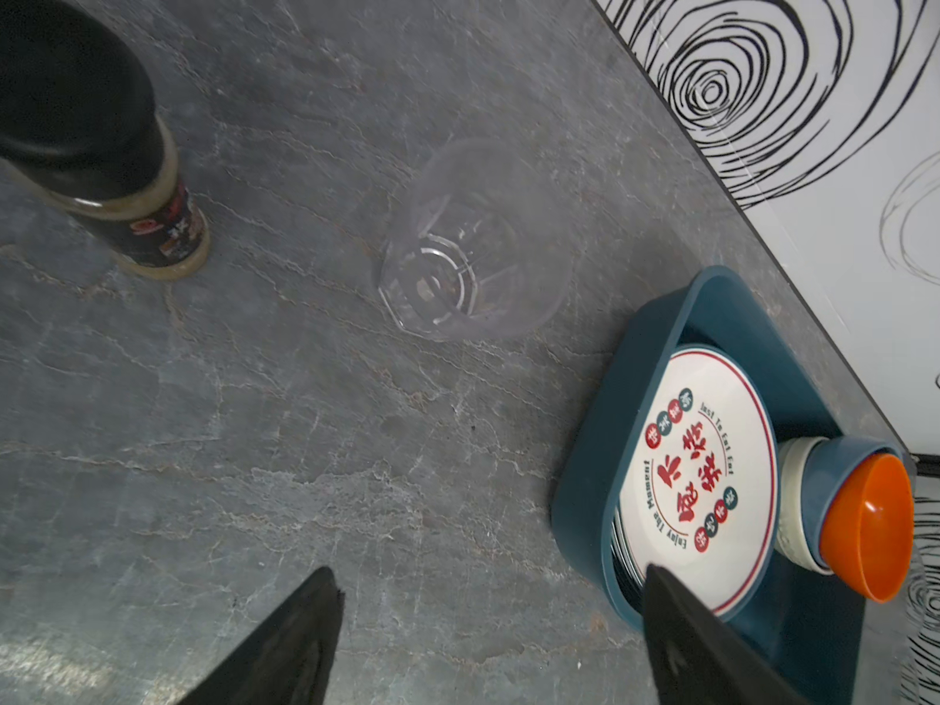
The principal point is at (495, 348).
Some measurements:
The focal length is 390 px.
How is the dark-capped spice jar positioned relative to the gripper's fingertips? Answer with x, y, z in cm, where the camera axes are x right, y down, z forward.
(-10.1, -10.1, 0.8)

